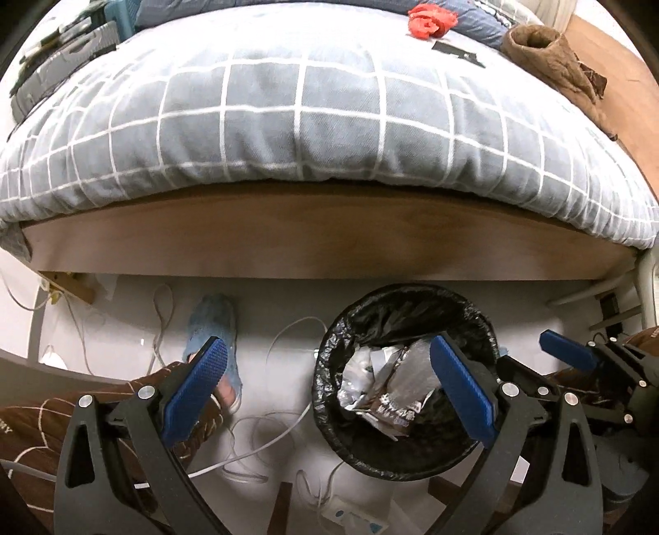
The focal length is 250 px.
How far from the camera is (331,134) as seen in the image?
0.129m

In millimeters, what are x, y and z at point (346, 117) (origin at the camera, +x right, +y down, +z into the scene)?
(11, -87, 125)

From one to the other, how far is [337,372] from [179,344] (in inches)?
16.55

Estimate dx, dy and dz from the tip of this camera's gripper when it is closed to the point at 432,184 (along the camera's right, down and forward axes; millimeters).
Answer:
(73, -95, 28)

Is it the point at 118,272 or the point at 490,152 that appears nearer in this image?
the point at 490,152

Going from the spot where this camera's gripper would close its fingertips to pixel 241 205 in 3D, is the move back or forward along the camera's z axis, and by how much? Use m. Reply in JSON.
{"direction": "forward", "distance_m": 0.070}

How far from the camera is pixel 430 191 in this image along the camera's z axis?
7.81 inches

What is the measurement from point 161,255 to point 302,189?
0.213 meters

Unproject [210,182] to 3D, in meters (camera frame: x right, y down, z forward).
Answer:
(-0.082, -0.062, 0.156)

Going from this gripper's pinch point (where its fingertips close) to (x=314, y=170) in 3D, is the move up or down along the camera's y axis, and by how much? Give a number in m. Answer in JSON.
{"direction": "up", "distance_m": 0.096}

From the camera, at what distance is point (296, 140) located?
131 millimetres

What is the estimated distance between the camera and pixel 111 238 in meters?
0.230

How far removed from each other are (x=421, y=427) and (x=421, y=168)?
42.1cm

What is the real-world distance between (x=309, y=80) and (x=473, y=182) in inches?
5.10

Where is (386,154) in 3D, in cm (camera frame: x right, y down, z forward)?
(3.5, -6.9, 13.6)

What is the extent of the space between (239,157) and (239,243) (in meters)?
0.129

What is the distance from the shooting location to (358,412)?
15.00 inches

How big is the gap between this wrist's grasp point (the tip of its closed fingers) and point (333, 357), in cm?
18.4

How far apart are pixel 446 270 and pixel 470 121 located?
0.226 meters

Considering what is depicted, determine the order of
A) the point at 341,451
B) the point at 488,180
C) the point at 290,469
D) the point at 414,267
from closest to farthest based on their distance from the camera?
the point at 488,180, the point at 341,451, the point at 414,267, the point at 290,469

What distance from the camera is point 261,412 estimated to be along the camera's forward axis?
0.480m

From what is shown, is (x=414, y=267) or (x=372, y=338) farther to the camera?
(x=372, y=338)

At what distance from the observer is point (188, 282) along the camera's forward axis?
581 millimetres

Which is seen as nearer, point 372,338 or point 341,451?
point 341,451

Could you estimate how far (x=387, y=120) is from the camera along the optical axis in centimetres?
12.6

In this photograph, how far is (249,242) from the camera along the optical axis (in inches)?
10.04

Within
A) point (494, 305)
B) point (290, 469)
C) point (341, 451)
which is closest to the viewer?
point (341, 451)
